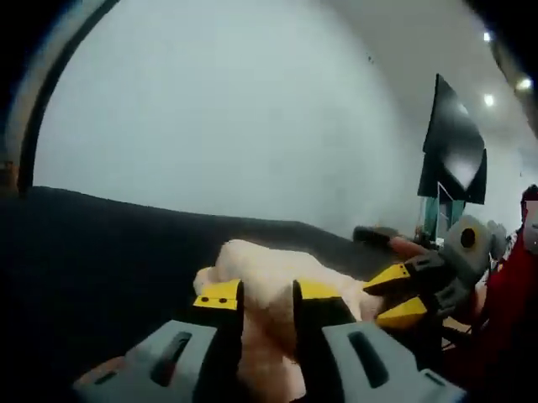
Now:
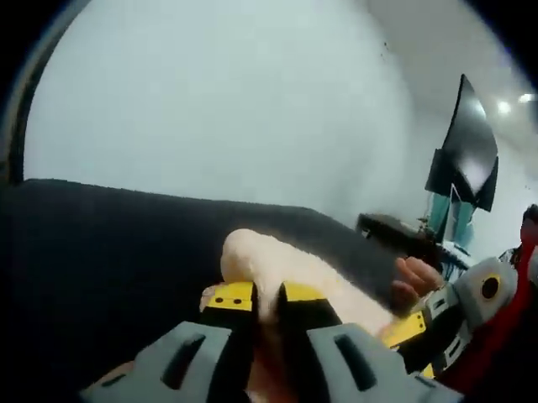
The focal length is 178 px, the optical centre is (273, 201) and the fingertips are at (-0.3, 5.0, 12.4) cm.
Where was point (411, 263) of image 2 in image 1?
[398, 242]
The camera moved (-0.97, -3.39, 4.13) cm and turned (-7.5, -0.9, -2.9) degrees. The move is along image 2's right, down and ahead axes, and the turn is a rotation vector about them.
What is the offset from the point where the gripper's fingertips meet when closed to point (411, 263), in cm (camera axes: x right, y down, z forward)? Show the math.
In image 1: (398, 242)
Lens distortion: too large to triangulate
Depth ≈ 14.8 cm
Right of the camera ≈ 15.6 cm
Down from the camera ≈ 7.1 cm
From the fingertips = (right, down, depth) - fingertips = (15.6, 7.1, 14.8) - (-0.3, 5.0, 12.4) = (15.9, 2.1, 2.4) cm
Is that point where the fingertips would close? no
